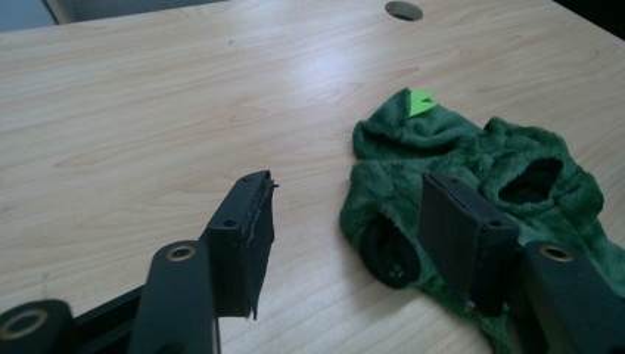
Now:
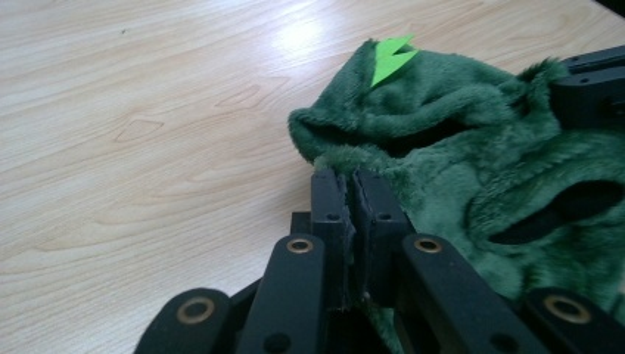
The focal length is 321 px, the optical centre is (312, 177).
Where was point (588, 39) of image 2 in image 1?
[618, 70]
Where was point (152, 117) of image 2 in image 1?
[258, 105]
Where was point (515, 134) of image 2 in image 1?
moved
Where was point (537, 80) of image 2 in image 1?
moved
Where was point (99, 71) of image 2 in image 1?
[215, 69]
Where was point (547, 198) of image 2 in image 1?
moved
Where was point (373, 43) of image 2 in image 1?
moved
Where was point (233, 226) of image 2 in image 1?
[327, 188]
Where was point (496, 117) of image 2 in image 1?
moved
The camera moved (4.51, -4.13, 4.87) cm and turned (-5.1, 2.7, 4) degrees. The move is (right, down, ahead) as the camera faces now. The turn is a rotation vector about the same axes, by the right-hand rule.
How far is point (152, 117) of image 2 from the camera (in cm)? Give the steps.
Same point in image 1: (258, 105)
Lens distortion: small
With the camera's turn undone = (258, 105) rotated by (5.1, -2.7, -4) degrees = (235, 78)
Disparity in x = 235 - 152 = 83 px
Pixels from centre = 235 - 312 = -77 px
Depth = (focal length * move right - pixels from centre * move ahead) / disparity = (321 * 4.51 - (-77) * 4.87) / 83 = (1447.71 - (-374.99)) / 83 = 1822.7 / 83 = 22.0 cm
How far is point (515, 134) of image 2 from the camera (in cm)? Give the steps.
Same point in image 1: it moved, so can't triangulate
Depth ~ 14.1 cm
